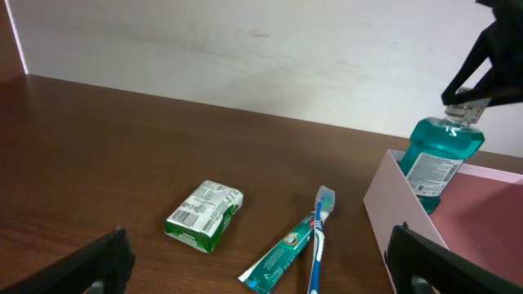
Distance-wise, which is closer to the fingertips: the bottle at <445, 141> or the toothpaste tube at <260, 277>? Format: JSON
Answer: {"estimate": "toothpaste tube"}
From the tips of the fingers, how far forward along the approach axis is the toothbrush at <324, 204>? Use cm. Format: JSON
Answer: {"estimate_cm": 19.8}
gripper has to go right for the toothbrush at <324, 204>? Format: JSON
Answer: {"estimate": true}
